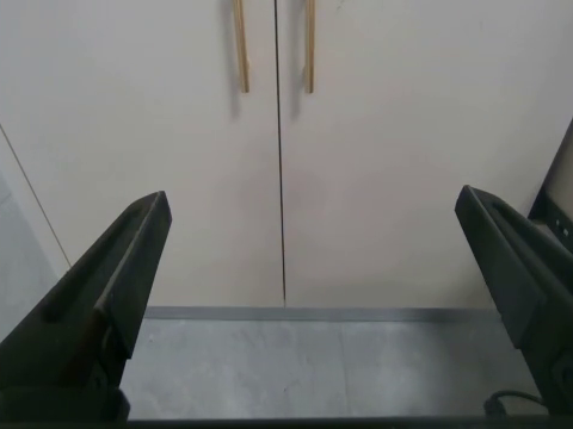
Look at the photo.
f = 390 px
(1) depth of point column 260, row 221
Tell me briefly.
Solution: I'd estimate 65.8 centimetres.
(2) How distant is point column 315, row 112 from point column 82, row 74? Tell me briefly.
Solution: ~31.7 centimetres
(3) is point column 315, row 112 further away than 25 centimetres from cam
(yes/no)
Solution: yes
